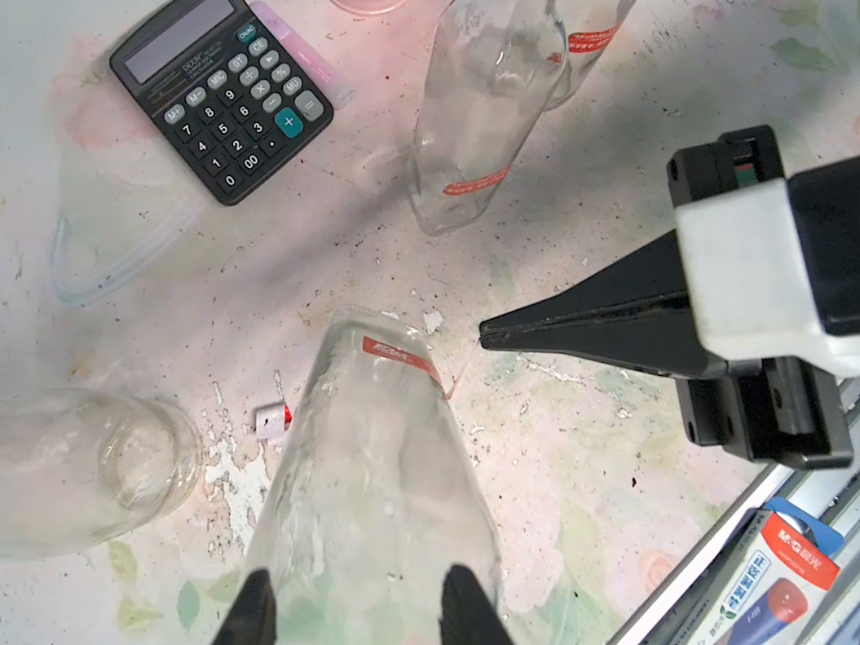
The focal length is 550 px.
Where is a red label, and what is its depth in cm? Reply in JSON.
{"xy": [487, 180], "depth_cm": 35.1}
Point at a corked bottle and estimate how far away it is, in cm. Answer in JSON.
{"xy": [499, 48], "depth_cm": 24.8}
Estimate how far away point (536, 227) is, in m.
0.436
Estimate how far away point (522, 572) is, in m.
0.376
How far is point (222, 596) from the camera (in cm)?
37.2
